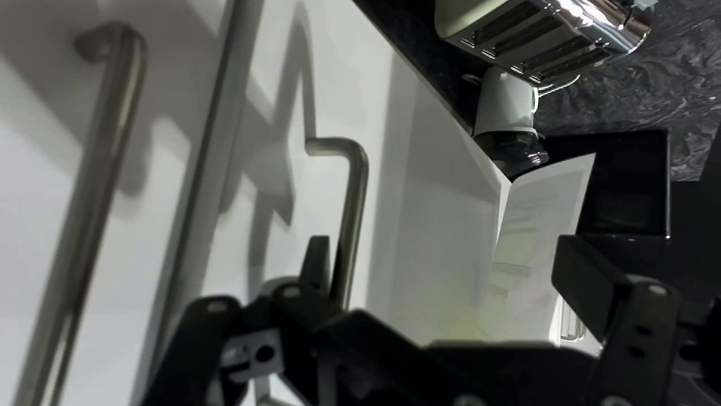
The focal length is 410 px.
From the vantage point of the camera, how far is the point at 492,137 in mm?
1094

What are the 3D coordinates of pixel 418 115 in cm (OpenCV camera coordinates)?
(3.5, -5.6, 26.7)

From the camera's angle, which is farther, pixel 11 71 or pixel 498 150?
pixel 498 150

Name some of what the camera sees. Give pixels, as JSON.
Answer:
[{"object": "poster", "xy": [540, 225]}]

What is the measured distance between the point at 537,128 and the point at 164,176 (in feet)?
5.035

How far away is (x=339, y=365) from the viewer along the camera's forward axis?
0.303 feet

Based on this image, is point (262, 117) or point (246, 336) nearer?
point (246, 336)

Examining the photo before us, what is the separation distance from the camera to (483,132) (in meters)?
1.092

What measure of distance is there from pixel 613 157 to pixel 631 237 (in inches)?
12.31

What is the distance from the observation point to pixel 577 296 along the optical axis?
14.3cm

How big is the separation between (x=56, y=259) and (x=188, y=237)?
39 millimetres

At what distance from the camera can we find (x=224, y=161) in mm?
151

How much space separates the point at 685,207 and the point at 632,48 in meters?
1.231

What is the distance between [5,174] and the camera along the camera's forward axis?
0.343 feet

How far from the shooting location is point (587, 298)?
0.137 m

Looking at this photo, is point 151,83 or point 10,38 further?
point 151,83

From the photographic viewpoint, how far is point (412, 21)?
2.993 ft

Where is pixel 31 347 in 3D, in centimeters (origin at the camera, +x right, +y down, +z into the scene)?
(-8.8, 3.8, 11.0)
